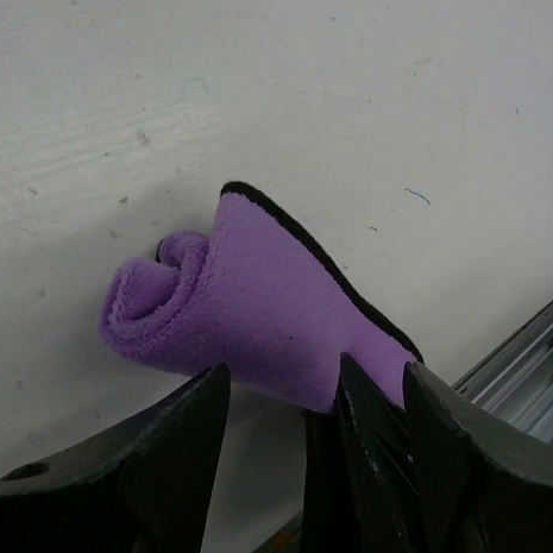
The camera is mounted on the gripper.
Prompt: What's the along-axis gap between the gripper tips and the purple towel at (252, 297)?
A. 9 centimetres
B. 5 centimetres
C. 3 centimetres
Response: C

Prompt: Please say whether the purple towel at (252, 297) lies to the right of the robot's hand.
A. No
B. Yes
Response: A

